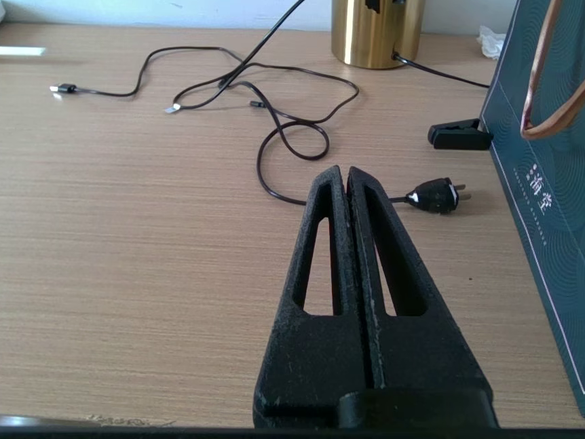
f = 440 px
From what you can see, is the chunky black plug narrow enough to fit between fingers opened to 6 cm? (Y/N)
Y.
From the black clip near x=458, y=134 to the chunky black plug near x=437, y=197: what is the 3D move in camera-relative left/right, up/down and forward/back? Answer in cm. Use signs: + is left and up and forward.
4.3, -6.5, -6.9
